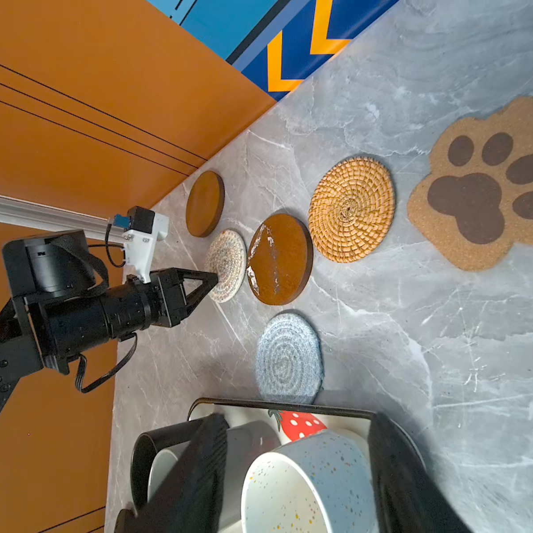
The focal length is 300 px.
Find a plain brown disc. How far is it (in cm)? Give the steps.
Pixel: (204, 203)
Opposite edges: (197, 236), (213, 171)
Apparent span = √((213 − 197)² + (236 − 171)²) = 67 px
Real span ≈ 10.9 cm
Distance = focal length × real span ÷ apparent span = 300 × 10.9 ÷ 67 = 48.8 cm
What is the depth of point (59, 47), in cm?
36.7
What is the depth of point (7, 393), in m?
0.274
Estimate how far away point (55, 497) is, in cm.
63.1
